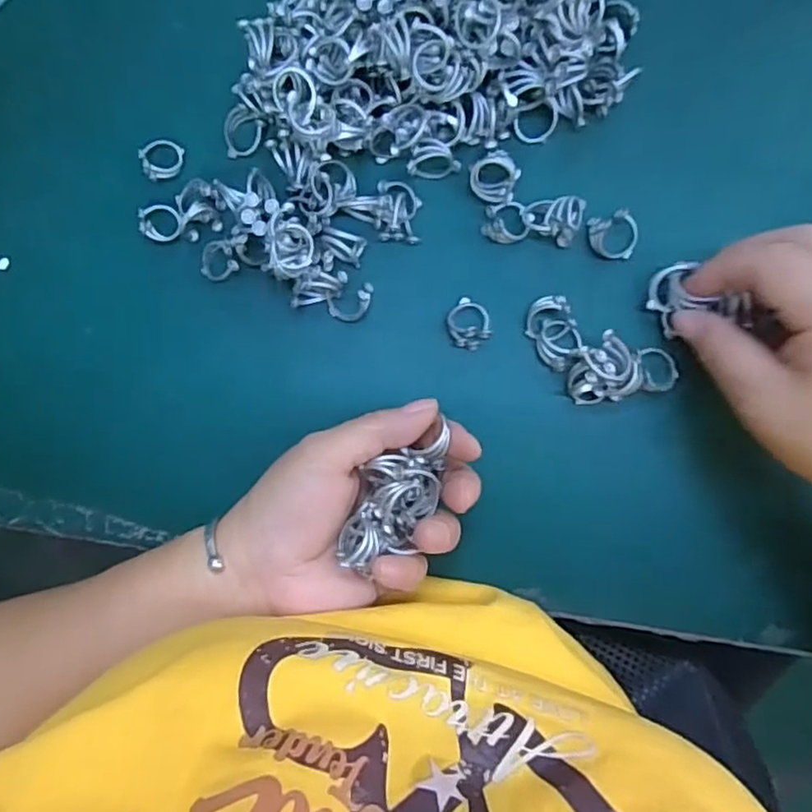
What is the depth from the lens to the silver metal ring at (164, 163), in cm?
32.5
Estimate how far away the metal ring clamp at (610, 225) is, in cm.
30.4
